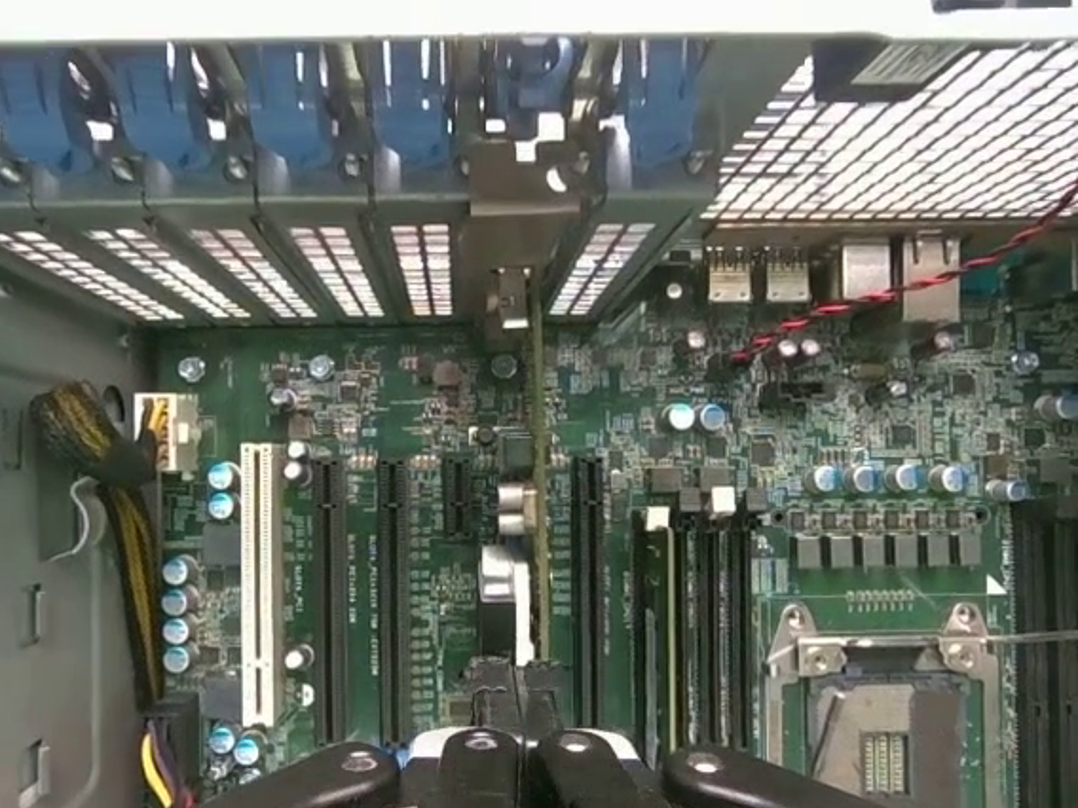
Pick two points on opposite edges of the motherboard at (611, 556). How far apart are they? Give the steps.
Physical size ≈ 27.6 cm
Endpoints: (164, 556), (1014, 556)
Size in the image = 1014 - 164 = 850 px
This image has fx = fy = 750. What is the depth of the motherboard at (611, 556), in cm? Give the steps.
Depth = focal length * physical size / size in the image = 750 * 27.6 / 850 = 24.4 cm
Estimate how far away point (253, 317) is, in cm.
22.7
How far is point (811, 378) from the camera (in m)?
0.243
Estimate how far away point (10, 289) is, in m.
0.171
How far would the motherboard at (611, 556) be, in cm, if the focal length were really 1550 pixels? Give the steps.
Depth = focal length * physical size / size in the image = 1550 * 27.6 / 850 = 50.3 cm
